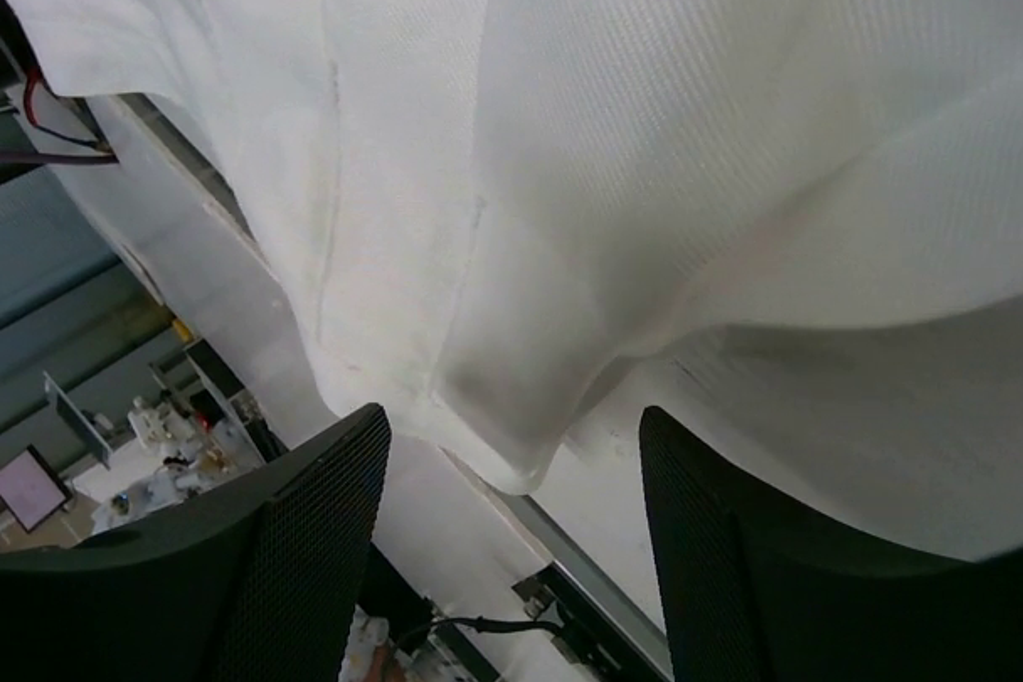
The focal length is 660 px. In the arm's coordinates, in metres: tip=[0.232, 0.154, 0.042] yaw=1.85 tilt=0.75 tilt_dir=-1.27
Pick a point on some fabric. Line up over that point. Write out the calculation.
Fabric: pixel (838, 182)
Spot straight below the gripper: (608, 332)
Error right in the image ≈ 0.037 m
Error up in the image ≈ 0.067 m
Image right, in the arm's axes = (cos(yaw), sin(yaw)) = (cos(1.85), sin(1.85)) = (-0.276, 0.961)
Image up, in the arm's axes = (-sin(yaw), cos(yaw)) = (-0.961, -0.276)
Move = error right * image right + error up * image up = 0.037 * (-0.276, 0.961) + 0.067 * (-0.961, -0.276) = (-0.075, 0.017) m
Target = tip + move = (0.232, 0.154) + (-0.075, 0.017) = (0.157, 0.171) m
Distance to move = sqrt((-0.075)^2 + 0.017^2) = 0.077 m
Already lined up (within 0.02 m)? 0.077 >= 0.02, so no
